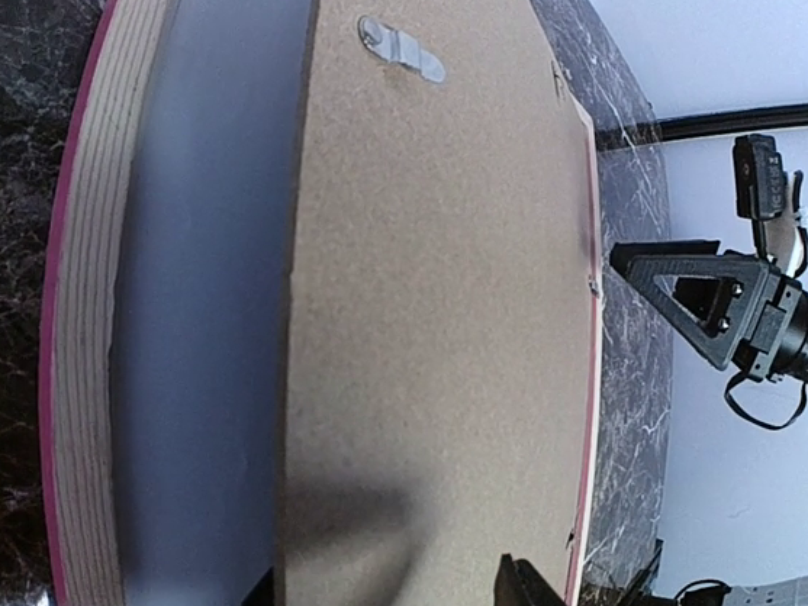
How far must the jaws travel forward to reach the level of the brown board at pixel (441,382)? I'd say 3.7 cm.
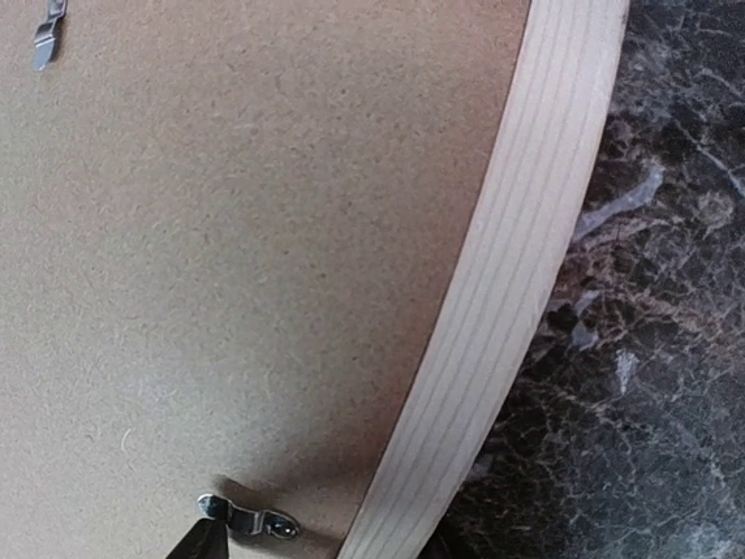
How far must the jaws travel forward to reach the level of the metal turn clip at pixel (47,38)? I'd say 4.6 cm.
